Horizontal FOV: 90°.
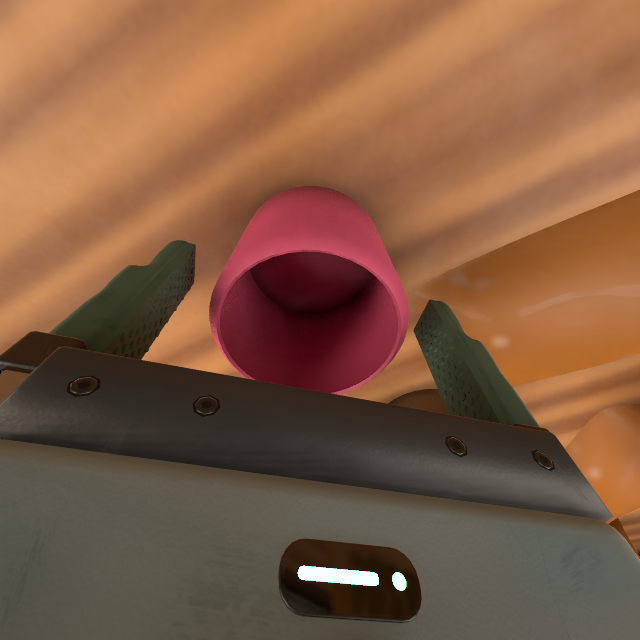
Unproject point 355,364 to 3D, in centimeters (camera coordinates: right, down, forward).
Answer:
(1.7, 2.2, 15.5)

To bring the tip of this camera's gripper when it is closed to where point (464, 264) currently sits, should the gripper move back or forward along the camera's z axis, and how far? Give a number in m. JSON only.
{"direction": "forward", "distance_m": 0.036}

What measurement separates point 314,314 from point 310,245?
4.02 inches

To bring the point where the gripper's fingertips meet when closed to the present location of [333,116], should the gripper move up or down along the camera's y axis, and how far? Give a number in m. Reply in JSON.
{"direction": "up", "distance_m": 0.080}

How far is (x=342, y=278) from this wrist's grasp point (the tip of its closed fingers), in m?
0.043

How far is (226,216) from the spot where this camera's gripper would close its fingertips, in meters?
0.067

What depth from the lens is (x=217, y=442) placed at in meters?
0.053

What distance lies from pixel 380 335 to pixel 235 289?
7.5 centimetres

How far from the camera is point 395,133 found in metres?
0.150

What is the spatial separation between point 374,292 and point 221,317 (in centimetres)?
8.6

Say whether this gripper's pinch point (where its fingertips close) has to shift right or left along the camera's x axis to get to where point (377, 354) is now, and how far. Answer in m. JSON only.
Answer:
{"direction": "right", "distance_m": 0.030}

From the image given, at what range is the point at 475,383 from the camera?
0.358 feet

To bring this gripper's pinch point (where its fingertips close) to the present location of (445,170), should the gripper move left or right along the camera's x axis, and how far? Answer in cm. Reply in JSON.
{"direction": "right", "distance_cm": 6.6}

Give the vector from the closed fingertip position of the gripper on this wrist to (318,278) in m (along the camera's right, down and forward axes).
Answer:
(0.002, -0.011, 0.038)

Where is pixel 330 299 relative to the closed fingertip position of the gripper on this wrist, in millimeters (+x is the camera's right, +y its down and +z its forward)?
(9, 1, 46)

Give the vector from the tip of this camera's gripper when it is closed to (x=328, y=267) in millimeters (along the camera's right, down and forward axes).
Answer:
(8, -17, 34)

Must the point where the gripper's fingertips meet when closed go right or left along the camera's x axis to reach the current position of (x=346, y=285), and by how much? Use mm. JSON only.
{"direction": "right", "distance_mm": 19}

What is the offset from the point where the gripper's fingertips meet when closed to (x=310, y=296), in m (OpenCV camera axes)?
(-0.003, -0.001, 0.045)

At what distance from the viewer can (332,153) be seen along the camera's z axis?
155 millimetres

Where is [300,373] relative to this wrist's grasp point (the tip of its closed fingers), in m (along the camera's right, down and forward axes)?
(-0.007, 0.041, 0.007)
